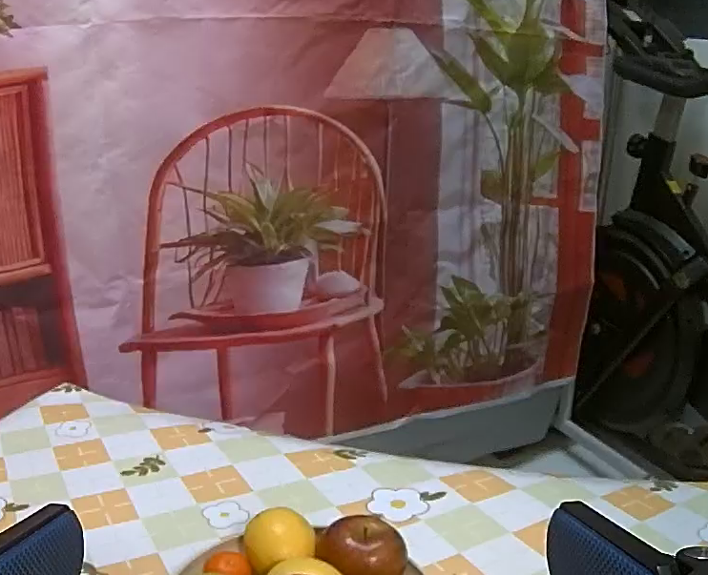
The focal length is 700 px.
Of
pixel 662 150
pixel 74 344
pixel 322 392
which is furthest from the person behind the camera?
pixel 662 150

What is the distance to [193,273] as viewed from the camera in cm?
109.2

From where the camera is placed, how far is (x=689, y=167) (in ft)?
4.247

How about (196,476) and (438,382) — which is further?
(438,382)

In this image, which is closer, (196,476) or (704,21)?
(196,476)

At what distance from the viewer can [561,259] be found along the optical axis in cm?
142.1

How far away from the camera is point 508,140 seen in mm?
1293

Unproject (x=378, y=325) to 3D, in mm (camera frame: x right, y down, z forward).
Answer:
(43, 68, 1275)

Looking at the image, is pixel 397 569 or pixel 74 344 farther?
pixel 74 344

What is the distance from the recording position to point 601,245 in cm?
152.3

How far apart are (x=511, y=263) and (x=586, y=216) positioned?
0.207 meters

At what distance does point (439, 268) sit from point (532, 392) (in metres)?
0.393

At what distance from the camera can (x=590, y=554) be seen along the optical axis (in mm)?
110

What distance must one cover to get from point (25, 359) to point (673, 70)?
3.939 ft

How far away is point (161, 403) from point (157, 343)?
106 millimetres

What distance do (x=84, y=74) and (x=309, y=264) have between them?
47.6cm

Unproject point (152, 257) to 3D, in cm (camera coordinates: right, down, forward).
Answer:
(-30.5, -4.7, 105.3)

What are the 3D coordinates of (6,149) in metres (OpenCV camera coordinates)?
(-0.483, -0.202, 0.904)

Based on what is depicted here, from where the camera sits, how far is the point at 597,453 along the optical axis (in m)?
1.506

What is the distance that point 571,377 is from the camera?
1.543 m

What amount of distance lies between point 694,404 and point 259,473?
3.575 feet

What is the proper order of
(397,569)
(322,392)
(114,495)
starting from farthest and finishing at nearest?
(322,392), (114,495), (397,569)

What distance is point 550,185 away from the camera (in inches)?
53.54
